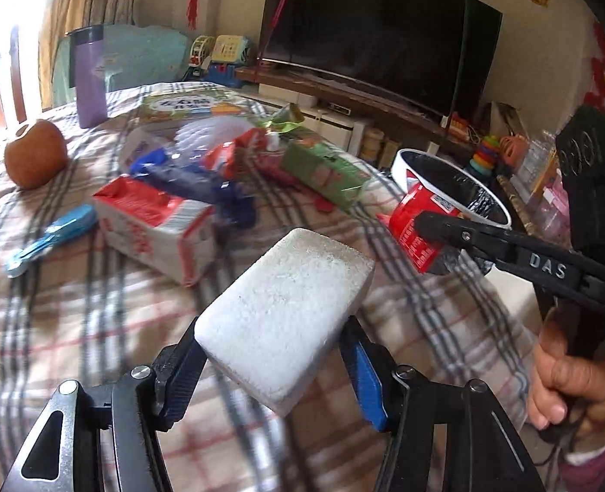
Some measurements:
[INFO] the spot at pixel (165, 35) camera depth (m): 1.213
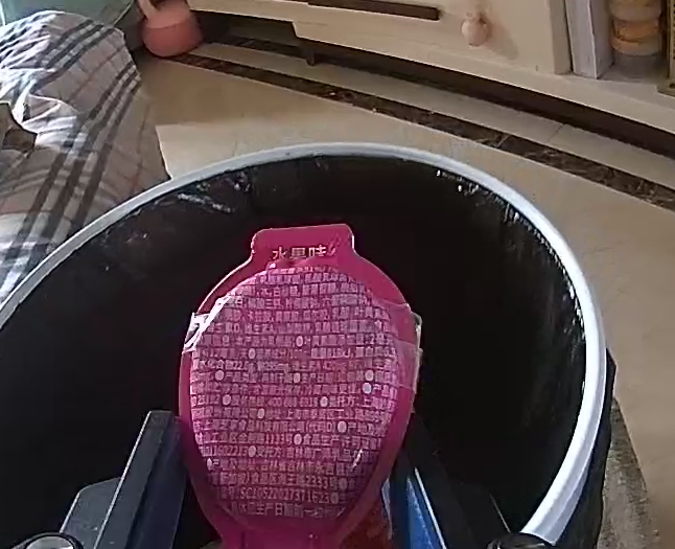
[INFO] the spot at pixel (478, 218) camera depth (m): 0.216
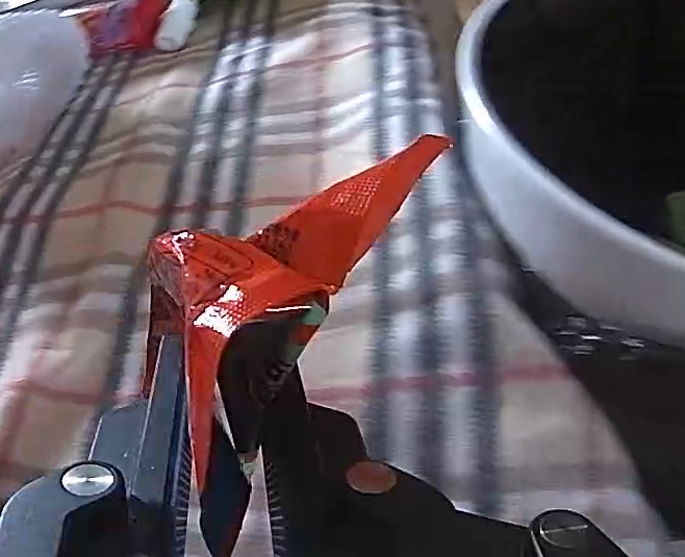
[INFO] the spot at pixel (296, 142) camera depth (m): 0.231
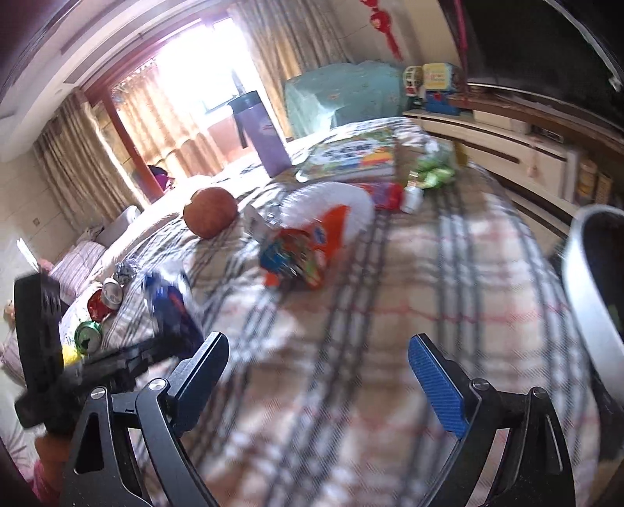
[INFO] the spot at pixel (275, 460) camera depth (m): 0.111
